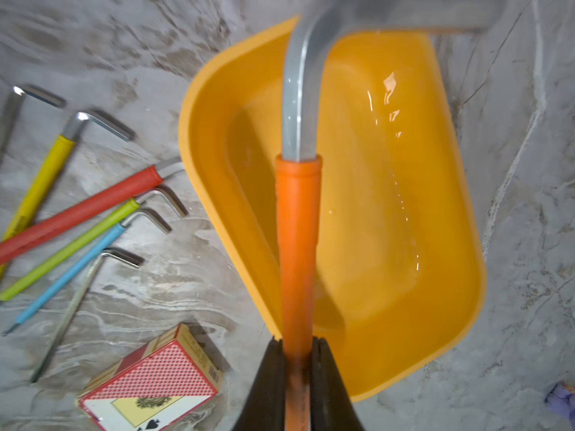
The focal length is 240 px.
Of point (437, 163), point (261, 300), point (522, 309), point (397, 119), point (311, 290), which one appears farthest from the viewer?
point (522, 309)

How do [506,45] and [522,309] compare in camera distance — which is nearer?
[506,45]

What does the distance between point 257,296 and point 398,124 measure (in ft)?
0.565

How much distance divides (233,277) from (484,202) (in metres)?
0.268

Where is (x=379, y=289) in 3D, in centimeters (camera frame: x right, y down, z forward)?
(9.5, 7.0, 24.4)

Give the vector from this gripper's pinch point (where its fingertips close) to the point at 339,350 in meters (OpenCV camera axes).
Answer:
(0.044, 0.067, 0.128)

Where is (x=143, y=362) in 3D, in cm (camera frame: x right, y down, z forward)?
(-11.8, 11.3, 20.6)

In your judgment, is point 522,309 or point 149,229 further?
point 522,309

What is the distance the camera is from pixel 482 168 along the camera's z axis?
238 millimetres

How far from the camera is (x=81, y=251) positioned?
0.202 meters

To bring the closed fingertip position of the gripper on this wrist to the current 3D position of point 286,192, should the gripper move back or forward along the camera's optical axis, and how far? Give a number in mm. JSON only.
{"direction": "back", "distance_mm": 36}

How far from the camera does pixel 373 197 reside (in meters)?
0.225

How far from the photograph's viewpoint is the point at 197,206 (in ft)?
0.680

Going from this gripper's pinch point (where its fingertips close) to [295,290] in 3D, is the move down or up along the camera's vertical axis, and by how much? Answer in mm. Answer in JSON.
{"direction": "up", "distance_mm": 30}

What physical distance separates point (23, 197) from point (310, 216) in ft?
0.781

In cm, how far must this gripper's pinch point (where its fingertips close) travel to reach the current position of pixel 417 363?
15.0

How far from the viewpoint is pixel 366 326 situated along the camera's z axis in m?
0.237

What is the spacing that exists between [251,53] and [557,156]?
1.098 ft

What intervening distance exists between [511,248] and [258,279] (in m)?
0.292

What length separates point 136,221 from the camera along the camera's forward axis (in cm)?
20.3

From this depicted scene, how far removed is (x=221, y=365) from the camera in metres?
0.240

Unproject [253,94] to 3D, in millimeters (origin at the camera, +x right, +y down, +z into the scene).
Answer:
(-26, -87, 188)

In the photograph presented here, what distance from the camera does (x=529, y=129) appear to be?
237mm

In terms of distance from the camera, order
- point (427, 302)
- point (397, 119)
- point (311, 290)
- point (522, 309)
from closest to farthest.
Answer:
point (311, 290), point (397, 119), point (427, 302), point (522, 309)

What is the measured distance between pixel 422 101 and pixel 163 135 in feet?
0.650

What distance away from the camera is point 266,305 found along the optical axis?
6.43 inches

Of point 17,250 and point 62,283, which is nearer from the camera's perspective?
point 17,250
